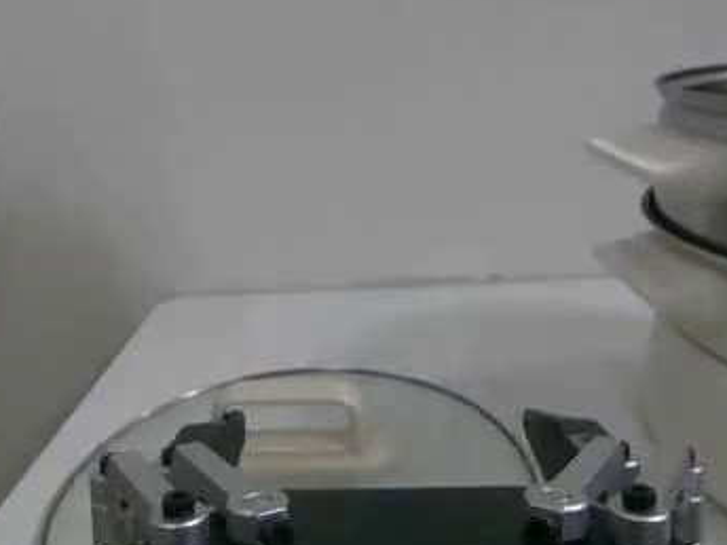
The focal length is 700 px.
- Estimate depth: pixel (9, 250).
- Depth: 721 mm.
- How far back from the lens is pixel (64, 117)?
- The camera is 674 mm from pixel (64, 117).
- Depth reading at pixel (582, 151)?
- I'd estimate 674 mm.
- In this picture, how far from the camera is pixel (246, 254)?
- That's 718 mm.
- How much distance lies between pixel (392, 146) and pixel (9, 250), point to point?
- The distance is about 415 mm.
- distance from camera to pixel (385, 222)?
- Its depth is about 703 mm.
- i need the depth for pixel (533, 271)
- 717 mm from the camera.
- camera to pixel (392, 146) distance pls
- Roughly 677 mm from the viewpoint.
